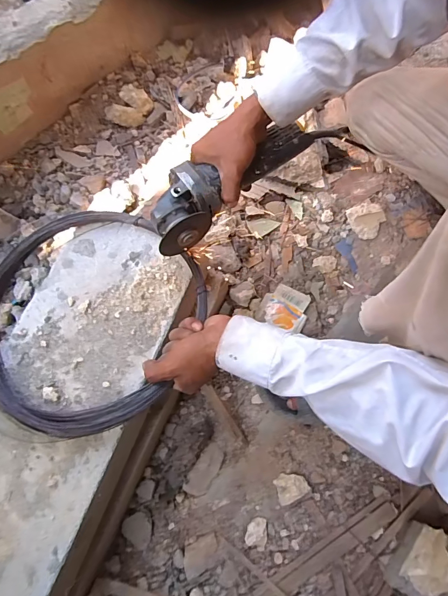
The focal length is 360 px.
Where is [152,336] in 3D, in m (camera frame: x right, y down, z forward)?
(-0.091, 0.048, 0.493)

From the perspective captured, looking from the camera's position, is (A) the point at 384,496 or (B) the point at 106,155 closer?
(A) the point at 384,496

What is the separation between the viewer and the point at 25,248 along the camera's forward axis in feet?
1.74

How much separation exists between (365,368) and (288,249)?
38.3 centimetres

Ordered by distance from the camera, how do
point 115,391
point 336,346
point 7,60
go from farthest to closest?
point 7,60
point 115,391
point 336,346

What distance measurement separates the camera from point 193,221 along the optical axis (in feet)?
1.50

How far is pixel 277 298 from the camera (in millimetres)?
621

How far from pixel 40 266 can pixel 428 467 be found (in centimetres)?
68.1

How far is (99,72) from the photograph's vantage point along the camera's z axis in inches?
29.12

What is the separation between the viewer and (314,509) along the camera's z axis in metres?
0.54

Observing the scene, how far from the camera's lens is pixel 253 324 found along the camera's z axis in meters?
0.41

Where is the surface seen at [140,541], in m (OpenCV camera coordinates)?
(-0.111, 0.336, 0.537)

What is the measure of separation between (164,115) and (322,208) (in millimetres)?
394

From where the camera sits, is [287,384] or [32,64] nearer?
[287,384]

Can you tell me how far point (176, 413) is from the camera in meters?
0.58

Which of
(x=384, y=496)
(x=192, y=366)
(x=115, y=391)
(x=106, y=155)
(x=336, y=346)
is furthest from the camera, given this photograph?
(x=106, y=155)

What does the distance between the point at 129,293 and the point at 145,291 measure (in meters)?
0.02

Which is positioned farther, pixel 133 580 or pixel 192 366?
pixel 133 580

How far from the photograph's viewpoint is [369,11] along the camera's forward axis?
1.108 feet

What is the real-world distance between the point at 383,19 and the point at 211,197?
26.8 cm

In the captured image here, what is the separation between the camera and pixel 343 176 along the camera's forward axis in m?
0.70

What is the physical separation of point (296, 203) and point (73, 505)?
58.3 cm

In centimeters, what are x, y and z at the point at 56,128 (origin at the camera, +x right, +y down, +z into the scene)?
(-33.7, -35.0, 74.9)
